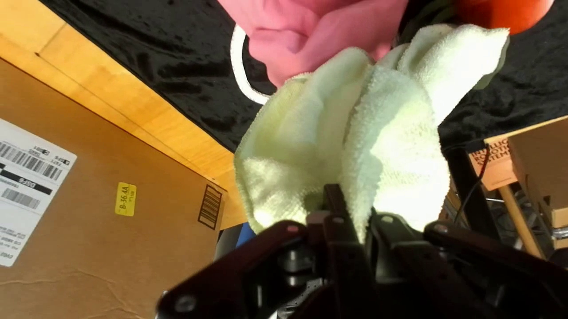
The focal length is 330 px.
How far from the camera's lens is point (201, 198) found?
1.901ft

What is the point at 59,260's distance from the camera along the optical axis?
0.378 meters

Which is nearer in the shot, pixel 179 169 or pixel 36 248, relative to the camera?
pixel 36 248

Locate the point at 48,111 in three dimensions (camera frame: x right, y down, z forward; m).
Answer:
(-0.322, -0.068, 0.442)

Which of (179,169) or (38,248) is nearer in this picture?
(38,248)

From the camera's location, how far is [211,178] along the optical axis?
0.606 metres

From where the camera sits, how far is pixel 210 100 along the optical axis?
458 millimetres

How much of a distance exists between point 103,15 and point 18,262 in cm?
28.8

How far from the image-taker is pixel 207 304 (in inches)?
3.33

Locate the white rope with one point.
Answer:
(238, 64)

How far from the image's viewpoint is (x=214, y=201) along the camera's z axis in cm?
59.9

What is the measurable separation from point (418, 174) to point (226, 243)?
1.364 meters

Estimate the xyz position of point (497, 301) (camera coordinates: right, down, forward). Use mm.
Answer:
(68, 45, 104)

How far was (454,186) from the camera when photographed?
428 millimetres

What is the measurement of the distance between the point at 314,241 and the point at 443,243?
45mm

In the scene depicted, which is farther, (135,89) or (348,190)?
(135,89)

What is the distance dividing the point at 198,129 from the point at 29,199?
0.228 m

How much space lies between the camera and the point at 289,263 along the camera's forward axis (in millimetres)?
118
